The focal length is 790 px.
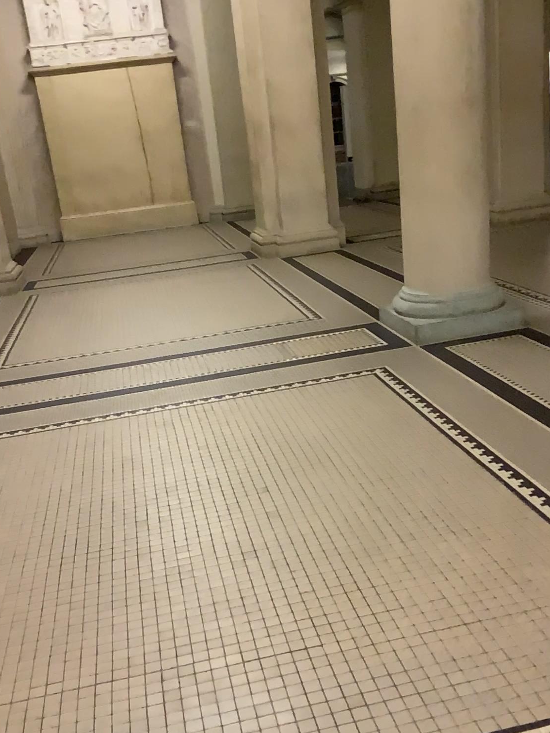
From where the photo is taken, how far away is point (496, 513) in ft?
9.02

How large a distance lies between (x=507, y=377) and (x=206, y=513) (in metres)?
1.93

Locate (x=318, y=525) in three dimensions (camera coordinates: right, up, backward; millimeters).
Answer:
(155, -570, -2810)

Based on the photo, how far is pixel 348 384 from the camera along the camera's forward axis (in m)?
4.32

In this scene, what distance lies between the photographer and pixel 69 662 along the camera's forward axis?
85.9 inches

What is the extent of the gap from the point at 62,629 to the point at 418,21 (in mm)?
3807

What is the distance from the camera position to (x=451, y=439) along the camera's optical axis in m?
3.42

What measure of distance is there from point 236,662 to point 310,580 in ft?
1.42

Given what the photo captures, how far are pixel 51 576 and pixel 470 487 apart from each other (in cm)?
155

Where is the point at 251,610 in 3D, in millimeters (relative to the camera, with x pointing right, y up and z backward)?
(-71, -736, -2351)

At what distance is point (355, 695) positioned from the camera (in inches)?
76.3

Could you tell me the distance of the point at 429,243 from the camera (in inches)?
195

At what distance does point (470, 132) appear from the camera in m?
4.72

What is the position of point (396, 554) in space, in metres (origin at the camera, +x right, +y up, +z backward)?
(0.40, -0.62, -2.56)

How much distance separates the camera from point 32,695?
206cm

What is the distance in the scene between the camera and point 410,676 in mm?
1978

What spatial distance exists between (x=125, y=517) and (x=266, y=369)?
1866mm
